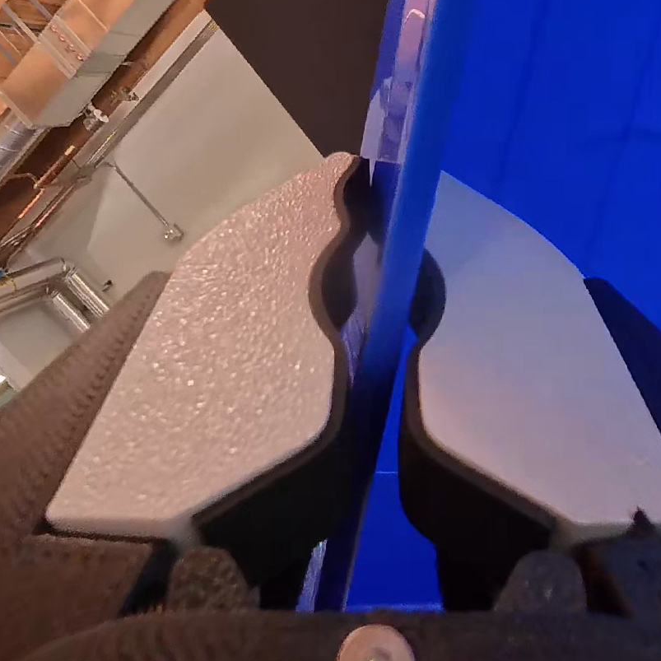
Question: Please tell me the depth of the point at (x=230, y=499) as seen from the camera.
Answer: 7.0 cm

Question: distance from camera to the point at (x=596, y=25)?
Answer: 16.3 cm

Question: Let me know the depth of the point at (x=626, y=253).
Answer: 19.6 cm

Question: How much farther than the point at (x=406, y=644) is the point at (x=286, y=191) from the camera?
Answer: 5.5 cm

